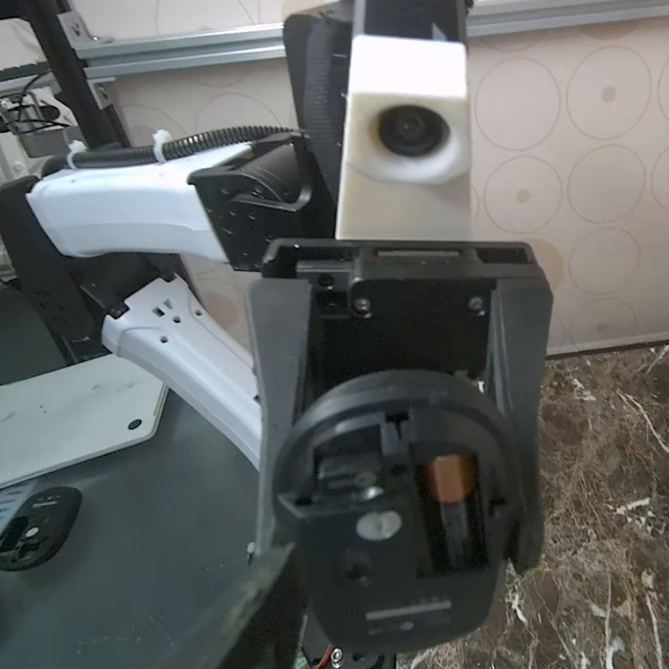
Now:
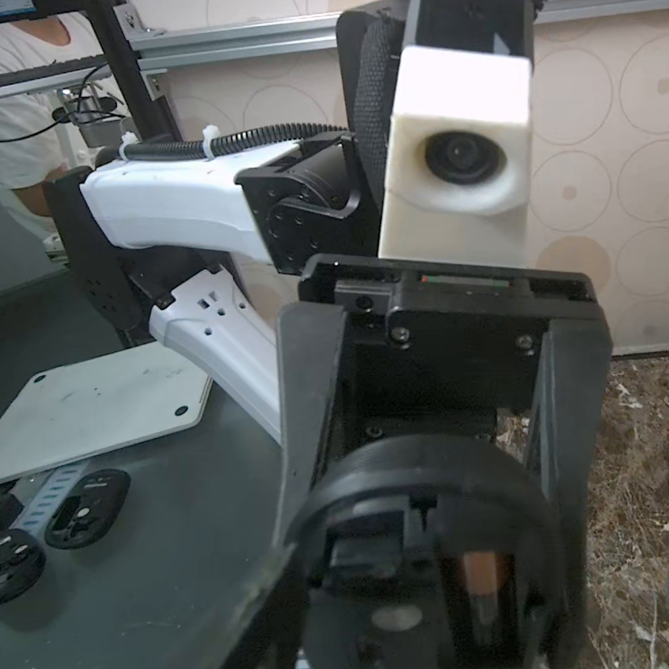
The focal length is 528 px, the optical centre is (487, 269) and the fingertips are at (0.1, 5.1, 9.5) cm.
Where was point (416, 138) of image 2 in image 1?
[369, 113]
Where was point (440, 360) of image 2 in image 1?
[398, 329]
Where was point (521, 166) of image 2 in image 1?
[463, 137]
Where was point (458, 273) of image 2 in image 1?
[411, 247]
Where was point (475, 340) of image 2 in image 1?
[430, 307]
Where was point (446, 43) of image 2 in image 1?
[391, 32]
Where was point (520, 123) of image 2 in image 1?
[459, 96]
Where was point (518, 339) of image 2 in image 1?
[470, 302]
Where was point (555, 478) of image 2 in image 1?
[509, 408]
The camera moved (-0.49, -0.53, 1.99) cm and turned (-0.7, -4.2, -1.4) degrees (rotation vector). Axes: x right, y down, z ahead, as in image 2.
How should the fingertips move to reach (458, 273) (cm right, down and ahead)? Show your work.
Same point in image 1: (411, 247)
Lens distortion: small, but non-square pixels can throw off triangulation
Depth by eye ≈ 17.8 cm
Right of the camera = (x − centre x) × depth ÷ focal length = (458 − 487) × 17.8 ÷ 528 = -1.0 cm
Down from the camera = (y − centre y) × depth ÷ focal length = (273 − 269) × 17.8 ÷ 528 = 0.1 cm
Offset = (right, down, depth) − fingertips = (-1.0, 0.1, 17.8) − (0.1, 5.1, 9.5) = (-1.1, -5.0, 8.3) cm
Is that point where the fingertips would close? no
